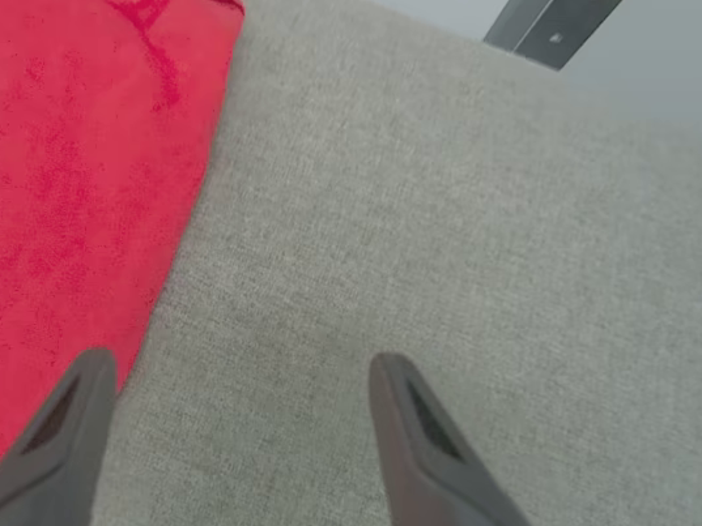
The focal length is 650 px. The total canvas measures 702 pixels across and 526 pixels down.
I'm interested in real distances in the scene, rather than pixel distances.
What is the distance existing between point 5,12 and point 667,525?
0.32 m

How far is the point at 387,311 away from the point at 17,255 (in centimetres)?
13.9

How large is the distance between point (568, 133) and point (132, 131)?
0.20 metres

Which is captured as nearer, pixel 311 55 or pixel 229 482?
pixel 229 482

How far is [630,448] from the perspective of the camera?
0.27m

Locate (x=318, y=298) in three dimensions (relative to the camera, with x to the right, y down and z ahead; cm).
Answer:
(-1.3, 1.4, 24.7)

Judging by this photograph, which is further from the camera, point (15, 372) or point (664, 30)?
point (664, 30)

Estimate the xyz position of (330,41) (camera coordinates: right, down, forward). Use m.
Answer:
(-0.010, -0.104, 0.304)

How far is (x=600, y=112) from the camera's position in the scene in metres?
0.33

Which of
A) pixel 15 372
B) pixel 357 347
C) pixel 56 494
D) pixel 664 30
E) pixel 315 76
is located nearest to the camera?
pixel 56 494

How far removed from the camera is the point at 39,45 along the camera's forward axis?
0.23 meters

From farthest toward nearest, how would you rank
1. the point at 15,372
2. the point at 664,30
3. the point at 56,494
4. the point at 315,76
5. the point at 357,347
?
the point at 664,30 → the point at 315,76 → the point at 357,347 → the point at 15,372 → the point at 56,494

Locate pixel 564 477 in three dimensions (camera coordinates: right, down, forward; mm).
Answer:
(76, 78, 254)

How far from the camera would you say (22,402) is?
0.648 feet

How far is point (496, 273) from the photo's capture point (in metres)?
0.28

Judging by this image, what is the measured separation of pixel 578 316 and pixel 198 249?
156mm

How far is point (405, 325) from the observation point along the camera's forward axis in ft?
0.83

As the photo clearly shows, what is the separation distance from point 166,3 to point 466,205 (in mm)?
152

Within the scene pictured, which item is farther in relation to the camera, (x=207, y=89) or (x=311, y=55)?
(x=311, y=55)

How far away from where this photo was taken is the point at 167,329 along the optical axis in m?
0.22

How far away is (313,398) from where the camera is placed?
0.23m

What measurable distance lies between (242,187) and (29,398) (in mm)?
113

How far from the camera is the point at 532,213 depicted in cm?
29.6
